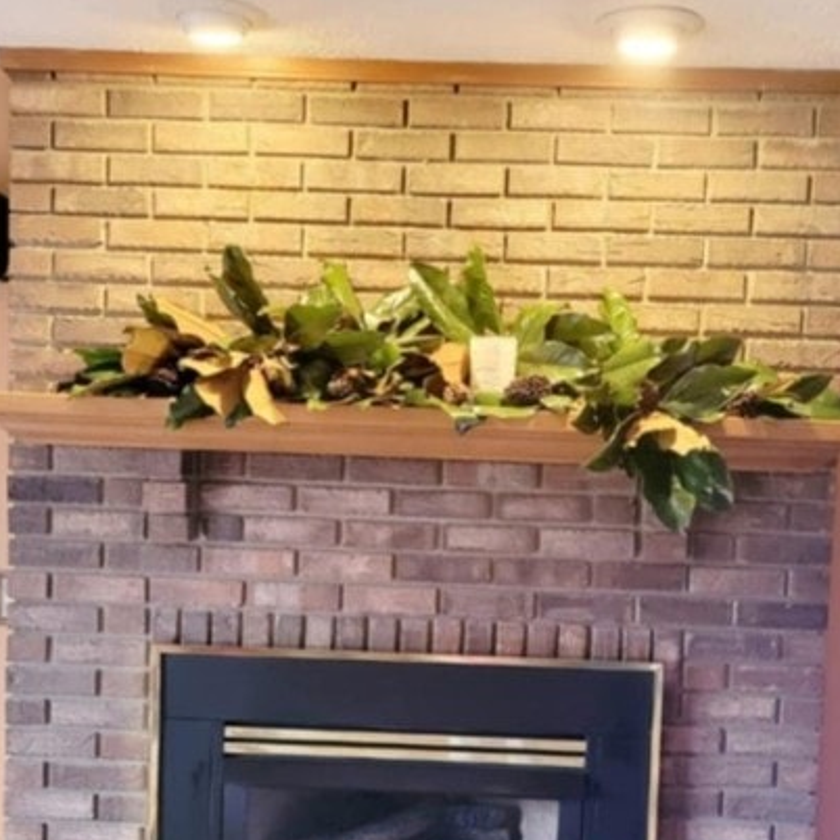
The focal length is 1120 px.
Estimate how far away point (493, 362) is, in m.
1.976
